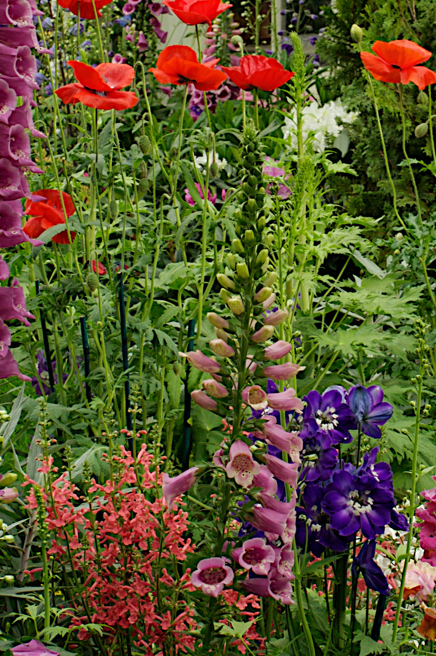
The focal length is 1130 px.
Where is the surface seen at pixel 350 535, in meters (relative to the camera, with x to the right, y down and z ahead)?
(0.17, 0.26, 1.47)

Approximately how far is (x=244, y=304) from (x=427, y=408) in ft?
3.80

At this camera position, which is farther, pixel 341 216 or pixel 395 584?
pixel 341 216

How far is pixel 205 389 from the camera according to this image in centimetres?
130

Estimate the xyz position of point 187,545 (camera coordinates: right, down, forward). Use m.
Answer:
(-0.04, 0.29, 1.57)

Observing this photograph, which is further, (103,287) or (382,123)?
(382,123)

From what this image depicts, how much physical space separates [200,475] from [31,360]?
1.89ft

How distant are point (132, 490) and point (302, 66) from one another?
832mm

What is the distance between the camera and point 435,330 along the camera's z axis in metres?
2.18

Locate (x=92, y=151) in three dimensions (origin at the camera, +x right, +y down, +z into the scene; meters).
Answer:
(-0.26, -0.37, 2.36)

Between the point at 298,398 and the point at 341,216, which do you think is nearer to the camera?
the point at 298,398

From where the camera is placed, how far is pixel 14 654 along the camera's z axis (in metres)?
1.36

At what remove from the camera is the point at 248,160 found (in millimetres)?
1299

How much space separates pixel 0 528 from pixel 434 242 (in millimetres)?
1649

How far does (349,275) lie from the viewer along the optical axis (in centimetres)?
403

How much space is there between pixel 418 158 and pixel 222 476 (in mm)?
2571

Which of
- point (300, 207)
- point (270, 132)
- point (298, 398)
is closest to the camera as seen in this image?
point (298, 398)

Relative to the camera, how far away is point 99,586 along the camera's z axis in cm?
159

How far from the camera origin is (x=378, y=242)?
3461 mm

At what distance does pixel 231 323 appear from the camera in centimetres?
131

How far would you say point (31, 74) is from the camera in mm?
1219

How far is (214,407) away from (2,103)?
1.40 feet

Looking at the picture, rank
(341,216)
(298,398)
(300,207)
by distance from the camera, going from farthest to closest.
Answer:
1. (341,216)
2. (300,207)
3. (298,398)
